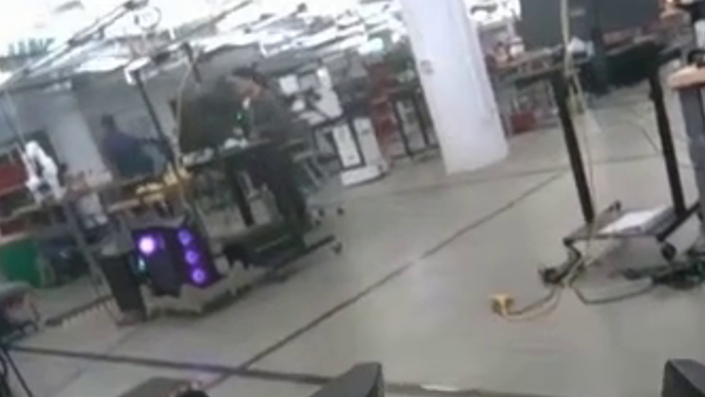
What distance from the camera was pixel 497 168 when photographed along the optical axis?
607.1cm

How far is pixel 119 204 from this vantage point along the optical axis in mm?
5491

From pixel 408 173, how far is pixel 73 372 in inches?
128.48

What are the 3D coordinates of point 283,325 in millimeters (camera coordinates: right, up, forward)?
(-392, -746, 4067)

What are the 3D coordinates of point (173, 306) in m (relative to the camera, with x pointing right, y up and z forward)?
(-1.280, -0.794, 5.177)

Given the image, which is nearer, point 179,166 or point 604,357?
point 604,357

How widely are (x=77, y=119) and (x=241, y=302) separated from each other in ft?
6.509

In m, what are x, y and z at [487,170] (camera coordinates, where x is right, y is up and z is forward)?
(1.208, 0.246, 6.098)

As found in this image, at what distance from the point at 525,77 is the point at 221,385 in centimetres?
212.1

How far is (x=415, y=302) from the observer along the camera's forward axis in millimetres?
3747

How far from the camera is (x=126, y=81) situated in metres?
5.755

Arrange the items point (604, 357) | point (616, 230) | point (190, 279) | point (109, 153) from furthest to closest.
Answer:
point (109, 153)
point (190, 279)
point (616, 230)
point (604, 357)

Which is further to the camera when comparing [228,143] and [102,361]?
[228,143]

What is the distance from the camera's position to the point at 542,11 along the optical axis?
330.1 centimetres

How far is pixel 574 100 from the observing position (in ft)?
11.185

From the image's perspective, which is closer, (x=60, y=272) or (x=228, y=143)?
(x=228, y=143)

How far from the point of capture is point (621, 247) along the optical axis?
349.5cm

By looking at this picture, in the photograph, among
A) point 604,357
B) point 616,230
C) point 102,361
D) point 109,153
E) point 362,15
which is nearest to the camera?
point 604,357

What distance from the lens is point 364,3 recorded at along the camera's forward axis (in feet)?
21.061

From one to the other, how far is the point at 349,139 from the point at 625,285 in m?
3.531

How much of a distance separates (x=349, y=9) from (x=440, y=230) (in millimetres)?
2454

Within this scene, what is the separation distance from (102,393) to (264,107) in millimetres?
2380

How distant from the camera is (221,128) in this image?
5.324 meters
